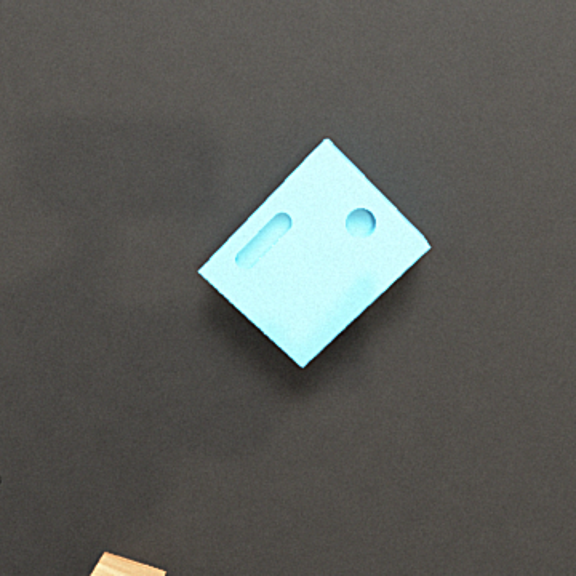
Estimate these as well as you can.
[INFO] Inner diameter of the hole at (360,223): 1.1 cm
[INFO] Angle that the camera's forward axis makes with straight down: 16°
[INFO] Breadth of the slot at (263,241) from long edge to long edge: 0.7 cm
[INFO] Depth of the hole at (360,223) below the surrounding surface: 0.5 cm
